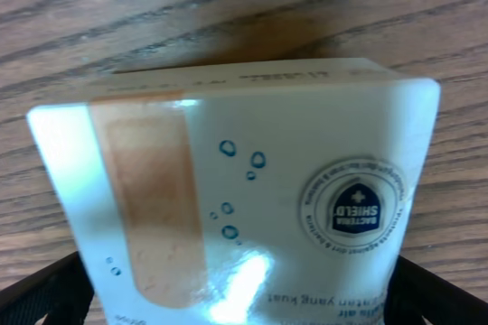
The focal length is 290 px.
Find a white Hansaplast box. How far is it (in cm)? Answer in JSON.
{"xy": [234, 168], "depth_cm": 5.8}
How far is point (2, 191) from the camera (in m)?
0.106
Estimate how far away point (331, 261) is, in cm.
6.3
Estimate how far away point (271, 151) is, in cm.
5.5
